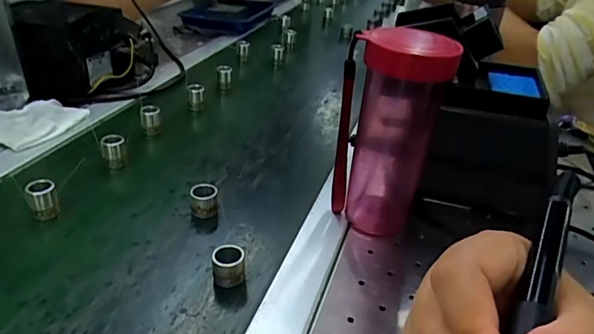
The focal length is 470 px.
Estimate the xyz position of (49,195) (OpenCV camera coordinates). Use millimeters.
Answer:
(-218, 25, 415)

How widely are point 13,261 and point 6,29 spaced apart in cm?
32.3

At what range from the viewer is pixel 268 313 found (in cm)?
32.9

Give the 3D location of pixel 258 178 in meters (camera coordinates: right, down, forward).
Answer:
(-0.041, 0.012, 0.501)

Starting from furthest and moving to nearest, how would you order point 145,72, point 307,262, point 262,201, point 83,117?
point 145,72 > point 83,117 > point 262,201 > point 307,262

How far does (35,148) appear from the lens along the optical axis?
526mm

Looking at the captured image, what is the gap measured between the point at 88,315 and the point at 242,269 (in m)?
0.11

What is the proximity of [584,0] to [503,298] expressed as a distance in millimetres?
640

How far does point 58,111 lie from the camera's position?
588 mm

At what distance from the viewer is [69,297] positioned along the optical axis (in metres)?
0.34

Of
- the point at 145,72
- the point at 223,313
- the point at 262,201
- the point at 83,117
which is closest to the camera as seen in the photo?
the point at 223,313

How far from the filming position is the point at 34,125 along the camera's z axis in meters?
0.55

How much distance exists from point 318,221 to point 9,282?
0.25 metres

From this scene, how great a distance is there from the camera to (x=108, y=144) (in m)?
0.49

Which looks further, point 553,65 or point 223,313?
point 553,65

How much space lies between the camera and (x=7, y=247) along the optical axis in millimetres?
387

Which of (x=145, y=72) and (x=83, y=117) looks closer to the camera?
(x=83, y=117)

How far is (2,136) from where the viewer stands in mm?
527

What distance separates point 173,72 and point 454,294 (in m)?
0.72

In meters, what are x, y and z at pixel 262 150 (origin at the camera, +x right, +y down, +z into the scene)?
(-0.041, -0.020, 0.558)

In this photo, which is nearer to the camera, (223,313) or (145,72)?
(223,313)

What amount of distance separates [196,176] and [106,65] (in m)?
0.31

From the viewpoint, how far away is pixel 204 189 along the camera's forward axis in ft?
1.40
